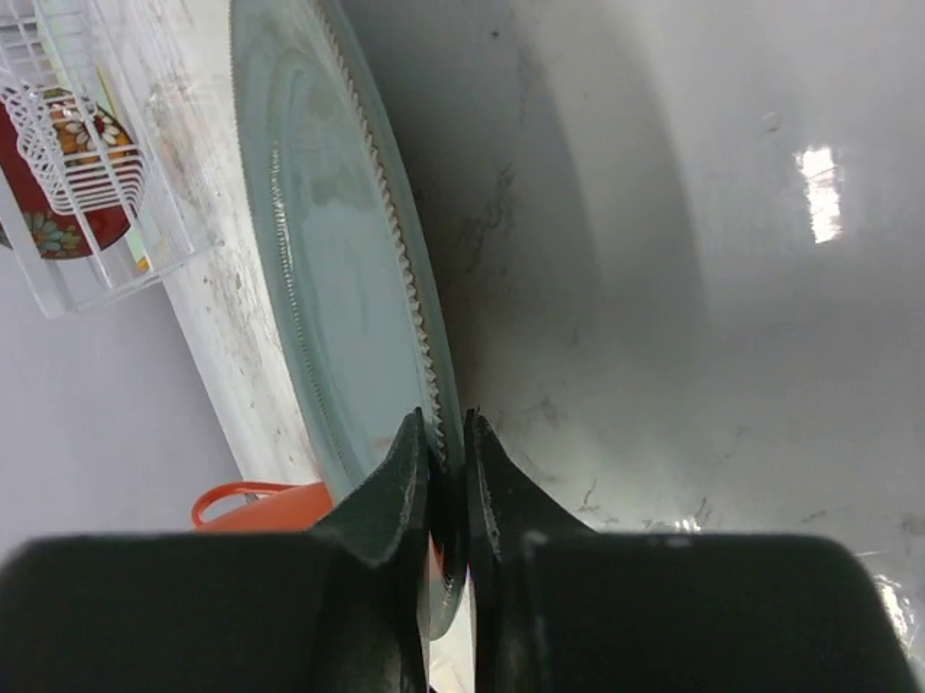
The forward distance from the fingertips along the tool axis to the plate near 344,260 is 9 centimetres.
With the gripper as reference, the plate near 344,260 sits to the left.
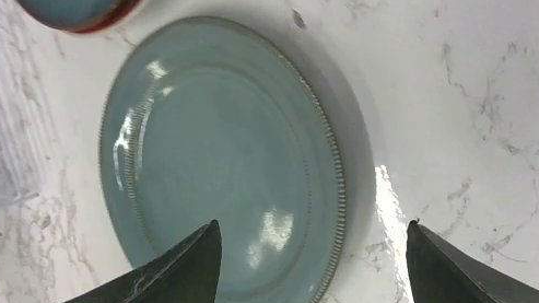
The forward distance from the fingertips along the tool axis to the teal plate near 217,132 is 13 centimetres.
With the gripper as reference, the teal plate near 217,132 sits to the left.
